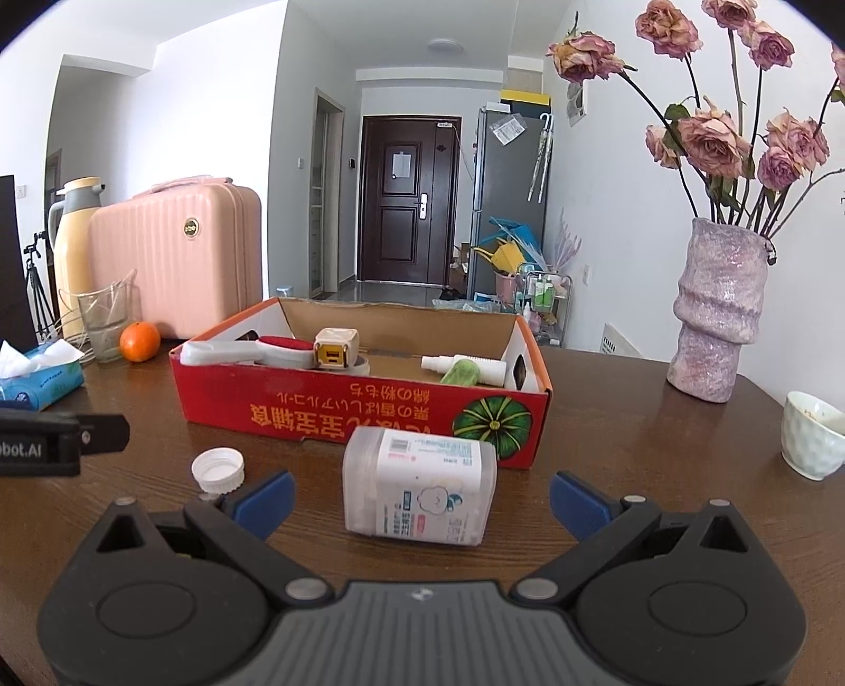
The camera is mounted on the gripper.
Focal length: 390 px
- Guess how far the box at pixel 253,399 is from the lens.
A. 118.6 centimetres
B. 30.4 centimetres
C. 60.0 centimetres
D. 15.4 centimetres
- B.
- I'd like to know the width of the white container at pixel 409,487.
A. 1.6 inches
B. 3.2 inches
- B.
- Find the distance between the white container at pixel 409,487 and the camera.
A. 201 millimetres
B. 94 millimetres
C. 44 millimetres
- A.
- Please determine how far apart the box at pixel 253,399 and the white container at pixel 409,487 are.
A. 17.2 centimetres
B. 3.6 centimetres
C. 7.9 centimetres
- A.
